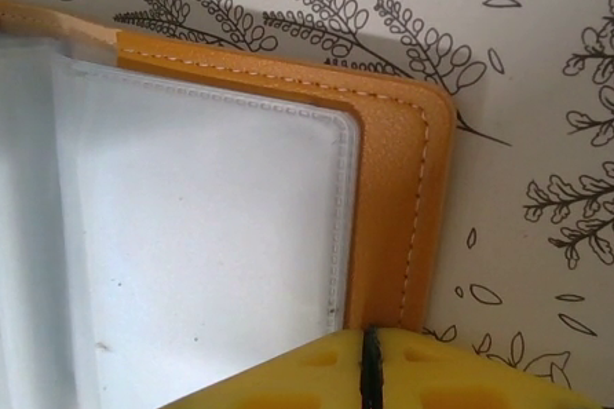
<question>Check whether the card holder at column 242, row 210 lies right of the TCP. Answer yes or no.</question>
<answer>No</answer>
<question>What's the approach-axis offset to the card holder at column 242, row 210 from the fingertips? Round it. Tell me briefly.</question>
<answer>Close to 0.01 m.</answer>
